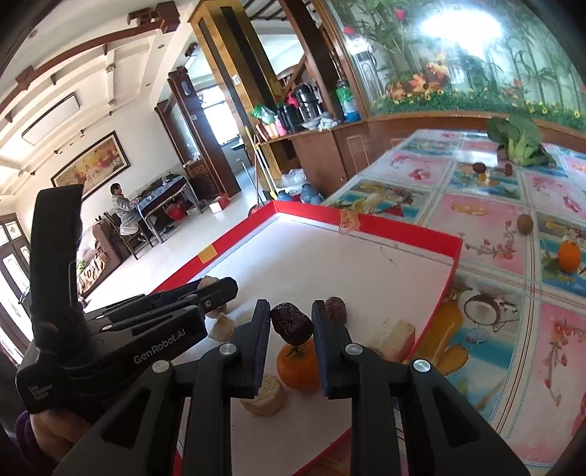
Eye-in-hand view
Between the dark wrinkly date at (291, 324) and the point at (433, 202), the one closer to the camera is the dark wrinkly date at (291, 324).
The depth of the point at (295, 334) is 11 cm.
A straight line from the dark wrinkly date at (291, 324) to the point at (143, 127) would be 525 cm long.
Of the point at (474, 289) and the point at (143, 127), the camera is closer to the point at (474, 289).
Going straight from the point at (385, 129) to the point at (433, 202) covers 121 cm.
The point at (474, 289) and the point at (199, 85) sit about 533 cm from each other.
As far as I can tell, the point at (199, 85) is 359 cm from the camera.
